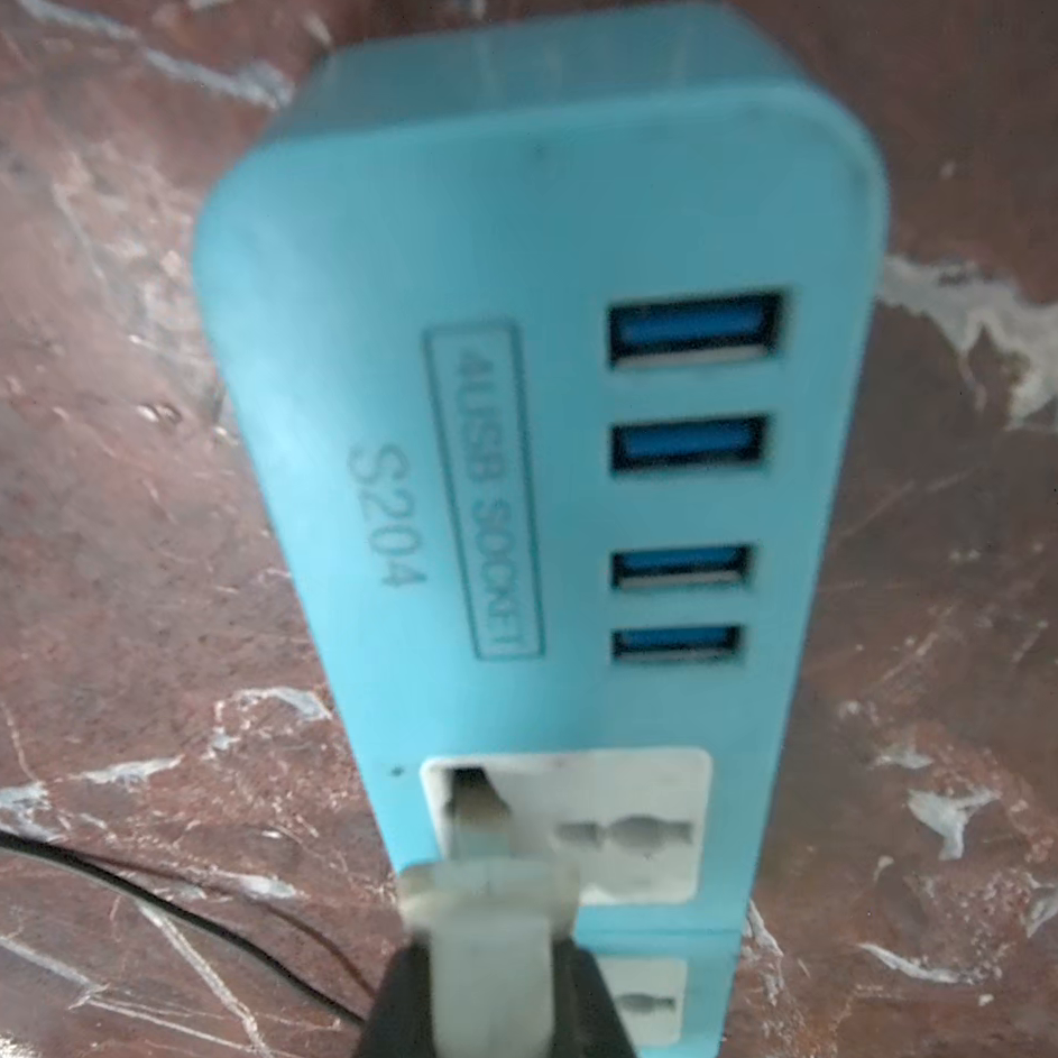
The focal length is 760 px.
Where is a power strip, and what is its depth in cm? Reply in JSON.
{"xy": [541, 245], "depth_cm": 5.3}
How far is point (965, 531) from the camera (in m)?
0.103
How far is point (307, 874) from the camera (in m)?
0.168
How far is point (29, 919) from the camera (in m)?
0.187
